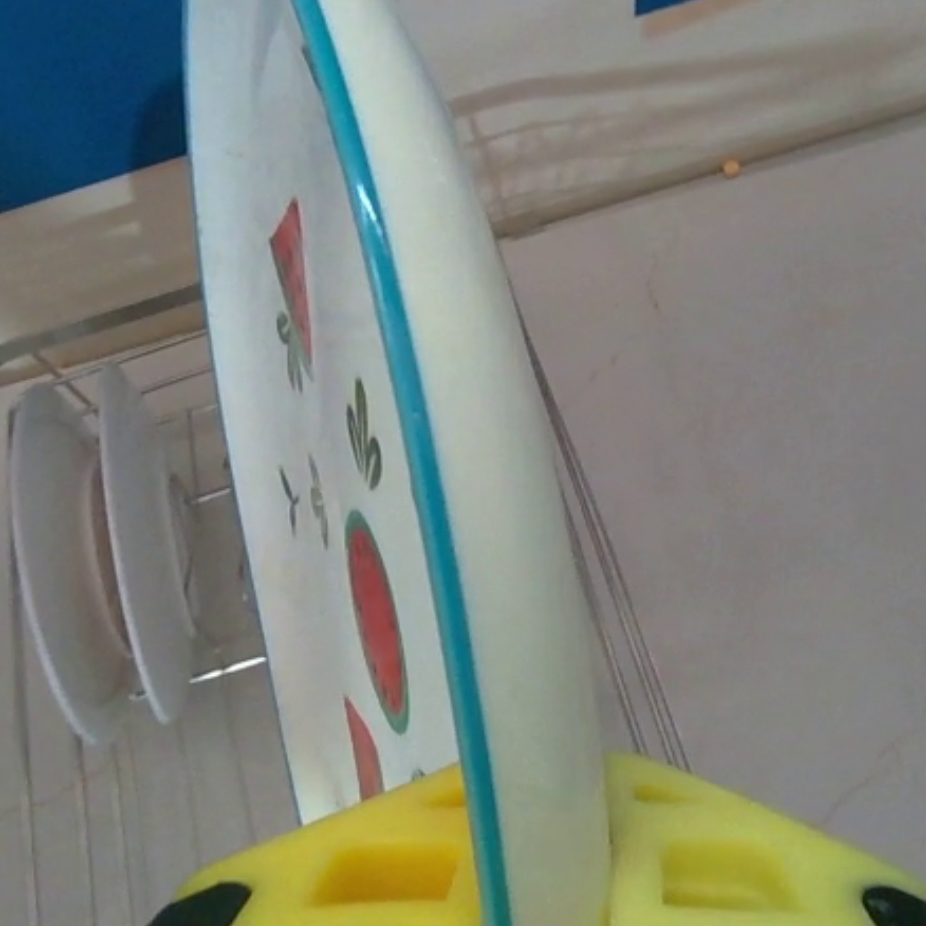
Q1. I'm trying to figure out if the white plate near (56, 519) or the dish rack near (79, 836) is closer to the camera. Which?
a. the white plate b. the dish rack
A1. a.

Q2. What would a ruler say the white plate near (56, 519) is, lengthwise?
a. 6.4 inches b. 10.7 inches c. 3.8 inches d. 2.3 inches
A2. a.

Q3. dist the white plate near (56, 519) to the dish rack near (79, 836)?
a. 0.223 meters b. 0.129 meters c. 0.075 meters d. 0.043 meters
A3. a.

